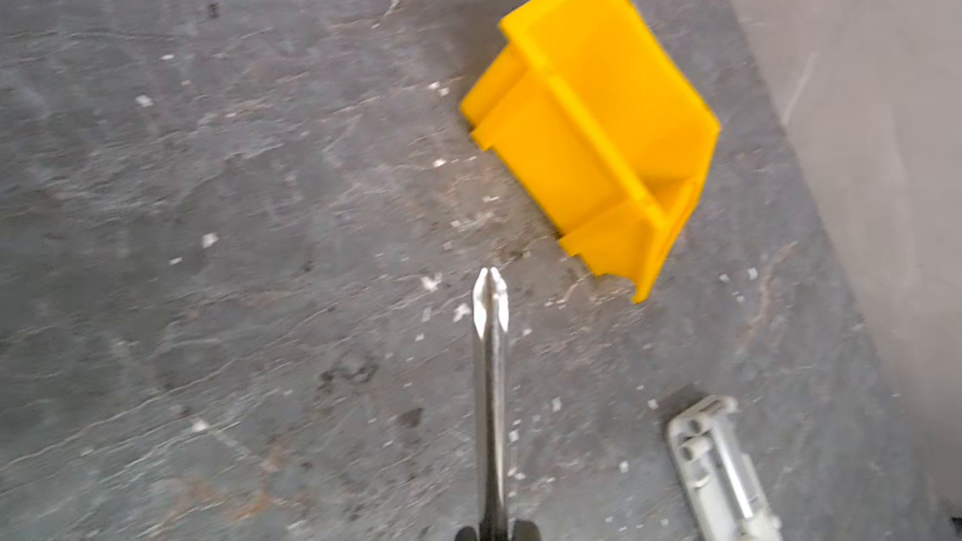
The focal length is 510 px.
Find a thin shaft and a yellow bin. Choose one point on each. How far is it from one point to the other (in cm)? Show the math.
Thin shaft: at (491, 294), depth ≈ 7.7 cm
Yellow bin: at (613, 183), depth ≈ 30.3 cm
Offset across the image ≈ 8.6 cm
Depth offset = 30.3 - 7.7 = 22.6 cm
Distance = √(offset across the image² + depth offset²) = √(8.6² + 22.6²) = 24.2 cm
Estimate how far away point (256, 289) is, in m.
0.24
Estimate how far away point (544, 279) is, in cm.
34.1
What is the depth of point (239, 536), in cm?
21.1
